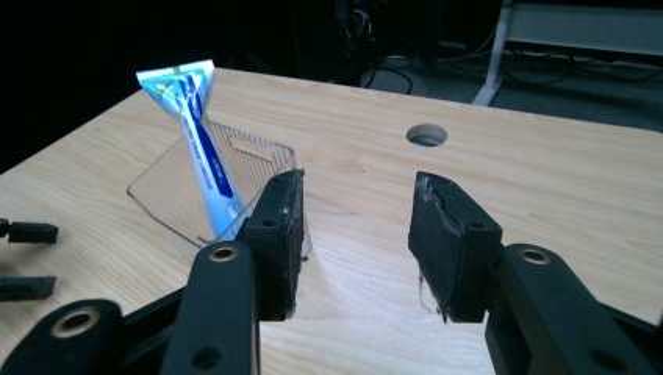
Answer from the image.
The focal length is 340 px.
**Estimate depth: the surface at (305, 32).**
Roughly 141.8 cm

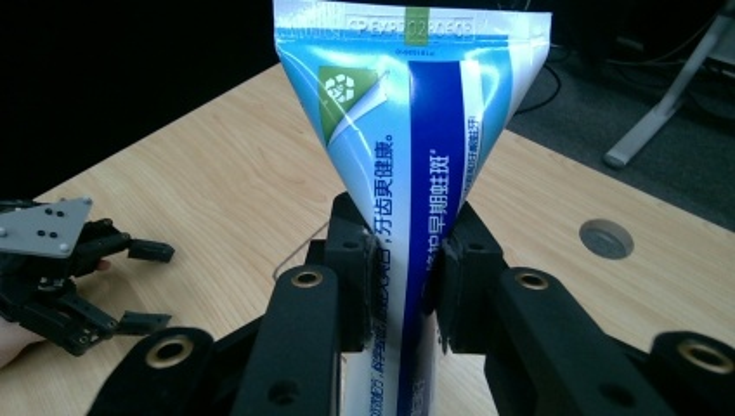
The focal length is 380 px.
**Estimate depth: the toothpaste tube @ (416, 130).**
Roughly 7.2 cm

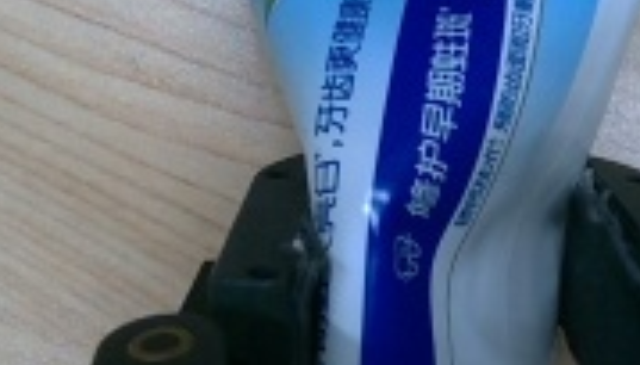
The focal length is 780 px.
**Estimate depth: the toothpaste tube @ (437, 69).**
Roughly 7.7 cm

